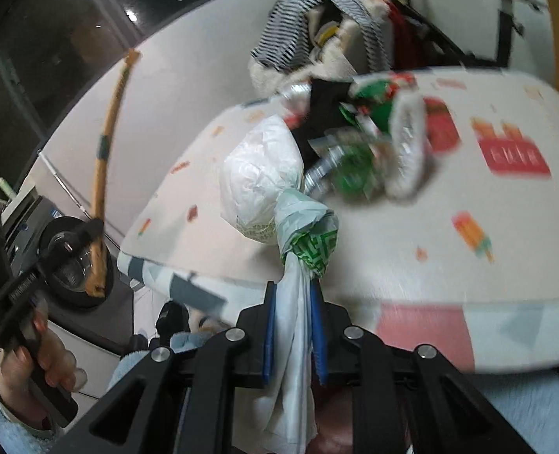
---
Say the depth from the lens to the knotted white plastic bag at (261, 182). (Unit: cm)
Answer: 15.5 centimeters
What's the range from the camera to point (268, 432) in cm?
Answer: 7.0 centimeters
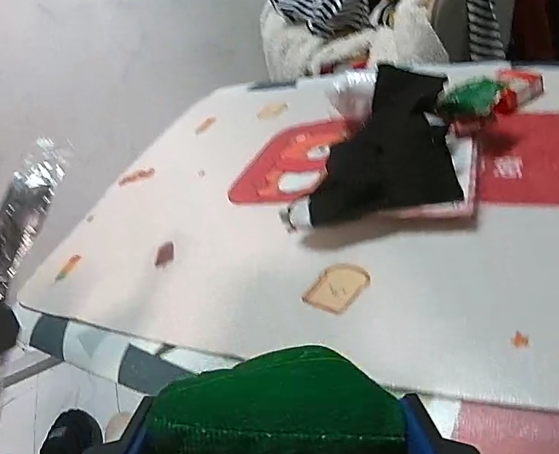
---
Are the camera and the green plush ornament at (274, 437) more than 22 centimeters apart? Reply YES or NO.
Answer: NO
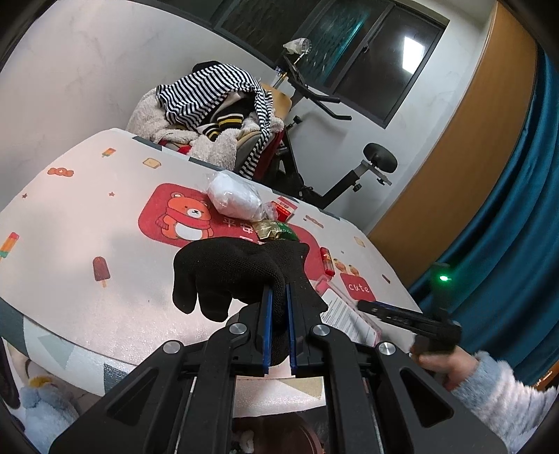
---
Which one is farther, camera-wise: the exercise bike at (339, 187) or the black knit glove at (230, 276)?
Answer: the exercise bike
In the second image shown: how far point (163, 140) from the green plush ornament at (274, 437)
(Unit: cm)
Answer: 69.5 centimeters
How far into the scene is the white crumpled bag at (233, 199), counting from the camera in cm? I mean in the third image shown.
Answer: 37.5 centimeters
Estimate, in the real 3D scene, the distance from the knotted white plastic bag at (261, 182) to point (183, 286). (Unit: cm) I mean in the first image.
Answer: 21.3 centimeters
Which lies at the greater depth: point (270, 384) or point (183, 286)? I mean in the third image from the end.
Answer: point (183, 286)
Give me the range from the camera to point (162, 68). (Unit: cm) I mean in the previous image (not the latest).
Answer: 118.2 centimeters
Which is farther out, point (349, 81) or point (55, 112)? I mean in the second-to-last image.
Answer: point (55, 112)
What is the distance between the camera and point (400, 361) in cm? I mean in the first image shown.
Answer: 6.4 centimeters
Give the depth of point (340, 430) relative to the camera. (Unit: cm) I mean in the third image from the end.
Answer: 35.0 centimeters
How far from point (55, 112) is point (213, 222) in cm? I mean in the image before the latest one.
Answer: 92.2 centimeters
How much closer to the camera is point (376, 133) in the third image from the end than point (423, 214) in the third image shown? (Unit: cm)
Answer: 41.6 centimeters
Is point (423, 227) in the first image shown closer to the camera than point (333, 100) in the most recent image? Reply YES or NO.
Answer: YES
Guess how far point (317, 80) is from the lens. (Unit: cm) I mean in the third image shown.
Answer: 145.2 centimeters
